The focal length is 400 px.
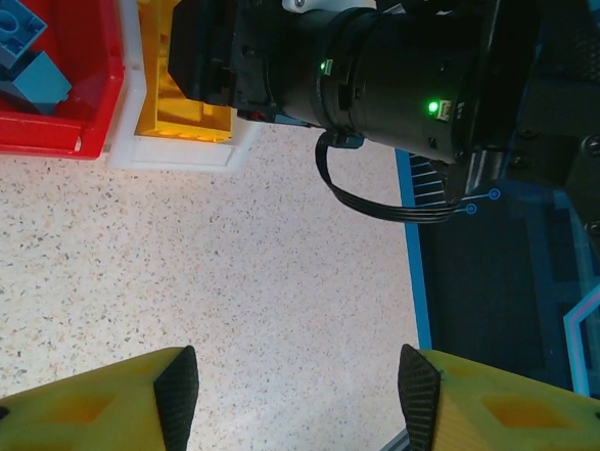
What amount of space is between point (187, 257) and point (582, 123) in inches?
12.08

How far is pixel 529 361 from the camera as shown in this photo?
24.06 inches

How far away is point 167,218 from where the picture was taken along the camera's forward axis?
34.5 cm

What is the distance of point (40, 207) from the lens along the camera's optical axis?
10.70 inches

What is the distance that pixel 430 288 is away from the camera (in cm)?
71.5

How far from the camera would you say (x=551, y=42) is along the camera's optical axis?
0.123 meters

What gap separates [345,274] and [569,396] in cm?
46.6

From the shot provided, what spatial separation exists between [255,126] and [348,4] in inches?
5.87

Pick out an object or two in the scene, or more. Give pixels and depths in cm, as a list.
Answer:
- red bin [99,90]: 24.8 cm

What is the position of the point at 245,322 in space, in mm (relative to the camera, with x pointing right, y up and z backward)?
(-54, -97, -396)

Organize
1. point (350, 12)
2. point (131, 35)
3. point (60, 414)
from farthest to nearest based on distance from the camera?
point (131, 35) → point (350, 12) → point (60, 414)

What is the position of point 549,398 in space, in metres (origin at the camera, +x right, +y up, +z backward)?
(0.041, -0.029, -0.066)

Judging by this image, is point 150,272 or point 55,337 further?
point 150,272

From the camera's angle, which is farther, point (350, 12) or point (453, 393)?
point (350, 12)

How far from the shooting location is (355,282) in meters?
0.545

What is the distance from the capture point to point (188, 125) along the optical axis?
1.002 feet

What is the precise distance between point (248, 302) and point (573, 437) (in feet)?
1.183

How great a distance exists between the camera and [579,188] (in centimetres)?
12.3
